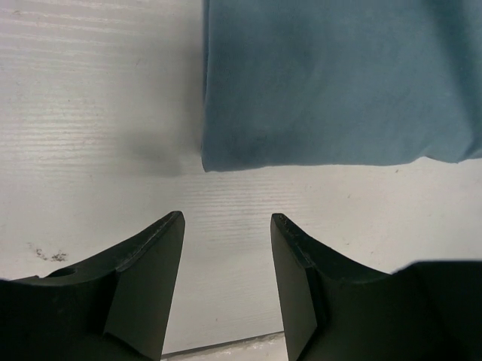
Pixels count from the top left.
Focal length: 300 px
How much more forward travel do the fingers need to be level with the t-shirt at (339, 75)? Estimated 6.1 centimetres.
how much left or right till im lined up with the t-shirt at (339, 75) 5.8 centimetres right, more or less.
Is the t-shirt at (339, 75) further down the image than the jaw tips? No.
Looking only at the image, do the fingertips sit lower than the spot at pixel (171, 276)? No.
